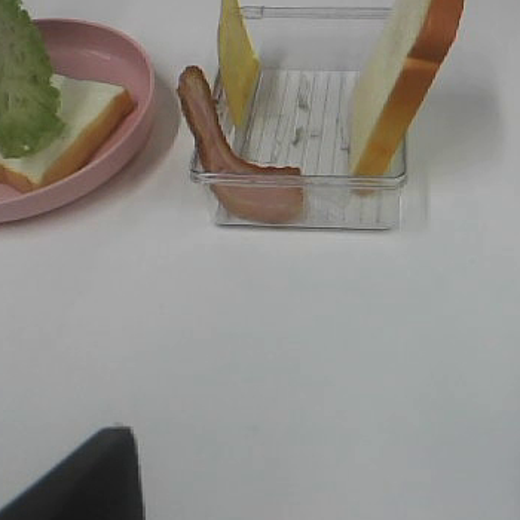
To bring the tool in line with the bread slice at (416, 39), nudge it right.
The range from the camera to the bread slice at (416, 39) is 16.3 inches.
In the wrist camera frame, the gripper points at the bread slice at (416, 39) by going up.
